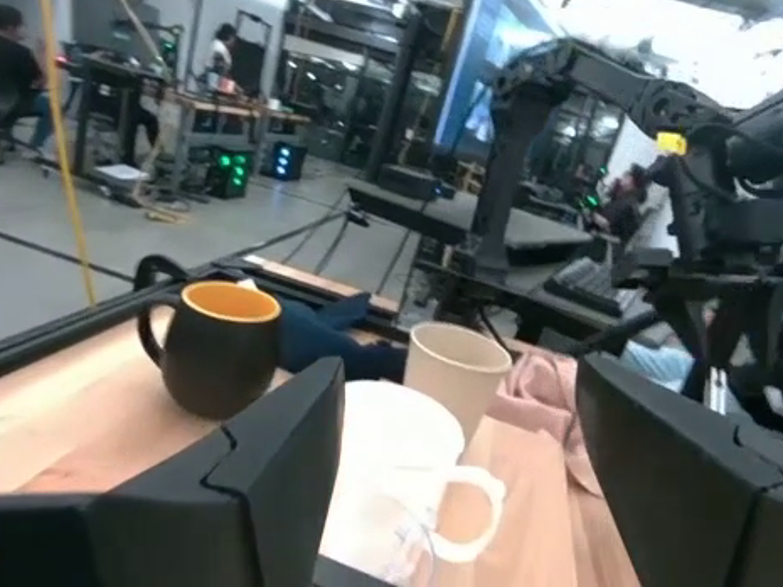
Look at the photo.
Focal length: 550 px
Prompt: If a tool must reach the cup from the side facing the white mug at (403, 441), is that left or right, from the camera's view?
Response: Right

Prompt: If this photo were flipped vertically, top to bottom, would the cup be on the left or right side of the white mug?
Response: Left

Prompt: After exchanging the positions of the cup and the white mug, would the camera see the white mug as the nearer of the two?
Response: No

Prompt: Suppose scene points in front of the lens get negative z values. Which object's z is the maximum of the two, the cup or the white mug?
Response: The white mug

